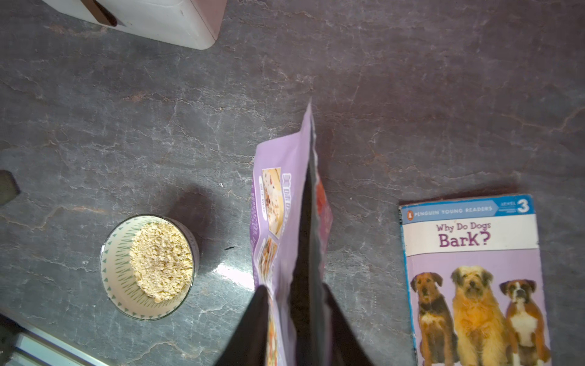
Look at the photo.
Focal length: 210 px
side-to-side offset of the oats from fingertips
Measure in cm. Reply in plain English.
Probably 15.9 centimetres left.
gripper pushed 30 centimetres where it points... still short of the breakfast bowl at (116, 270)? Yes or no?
no
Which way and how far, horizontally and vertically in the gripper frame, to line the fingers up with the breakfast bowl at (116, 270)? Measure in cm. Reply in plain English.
Move the gripper 21.7 centimetres left and 12.1 centimetres down.
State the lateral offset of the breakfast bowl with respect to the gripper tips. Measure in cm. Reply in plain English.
Best guess: 21.7 centimetres left.
